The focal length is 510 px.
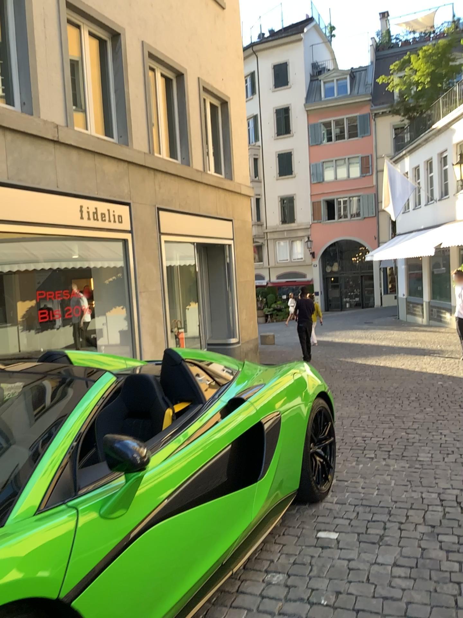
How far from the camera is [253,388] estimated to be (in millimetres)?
2930

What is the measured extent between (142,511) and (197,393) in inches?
38.2

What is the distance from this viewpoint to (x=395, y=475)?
3809mm

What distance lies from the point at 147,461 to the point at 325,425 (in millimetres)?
2067

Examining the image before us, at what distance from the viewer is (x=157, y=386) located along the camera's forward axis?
2.82 metres

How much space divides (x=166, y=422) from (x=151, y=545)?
802mm

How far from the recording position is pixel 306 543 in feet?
9.27

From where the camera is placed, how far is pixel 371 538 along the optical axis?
2832 mm

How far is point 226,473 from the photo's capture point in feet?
7.72

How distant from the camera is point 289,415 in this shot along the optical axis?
2.96 meters

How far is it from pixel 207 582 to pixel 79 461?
0.88 m

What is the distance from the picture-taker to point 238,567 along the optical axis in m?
2.59

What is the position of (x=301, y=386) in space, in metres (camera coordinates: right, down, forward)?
(0.45, 0.53, 3.25)

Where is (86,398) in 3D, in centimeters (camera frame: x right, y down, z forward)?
(-55, 37, 198)

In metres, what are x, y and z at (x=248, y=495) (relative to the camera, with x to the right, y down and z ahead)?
(0.09, 0.94, 2.51)

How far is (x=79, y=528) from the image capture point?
153 centimetres
